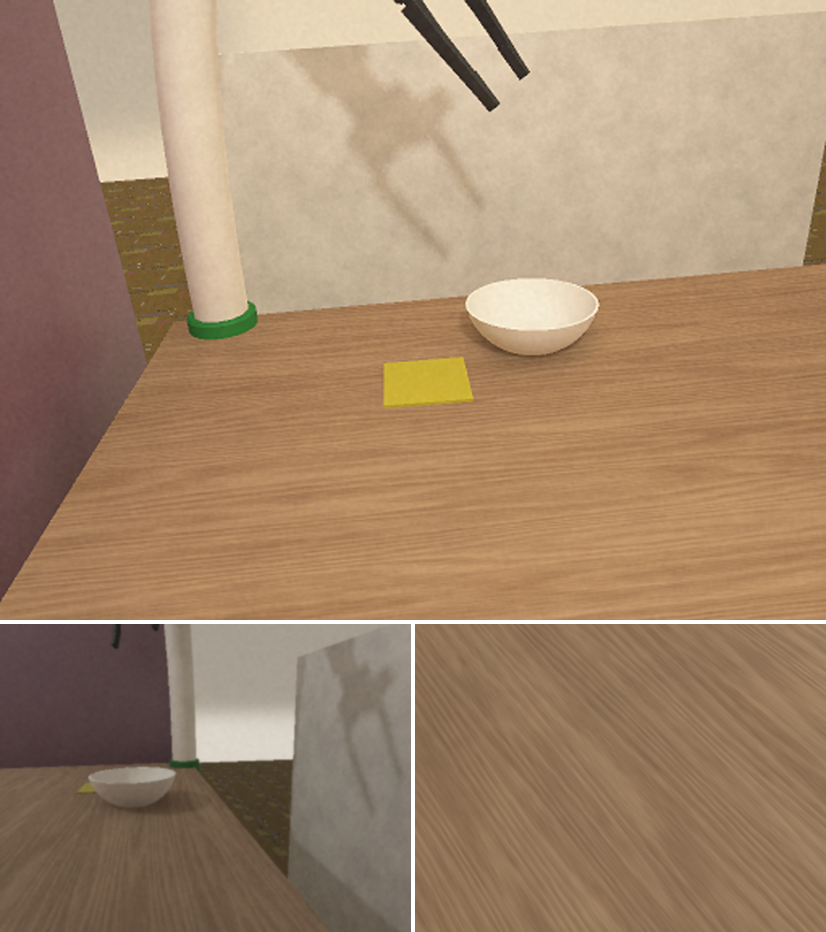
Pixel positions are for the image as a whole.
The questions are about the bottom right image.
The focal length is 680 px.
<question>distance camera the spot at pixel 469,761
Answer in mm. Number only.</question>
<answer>572</answer>
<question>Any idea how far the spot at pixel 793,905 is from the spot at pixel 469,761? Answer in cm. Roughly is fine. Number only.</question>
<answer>29</answer>
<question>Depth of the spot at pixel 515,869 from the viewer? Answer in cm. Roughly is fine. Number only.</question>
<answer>50</answer>
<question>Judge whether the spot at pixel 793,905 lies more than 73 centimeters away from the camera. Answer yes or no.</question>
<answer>No.</answer>
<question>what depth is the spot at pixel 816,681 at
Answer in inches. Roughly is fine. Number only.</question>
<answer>21</answer>
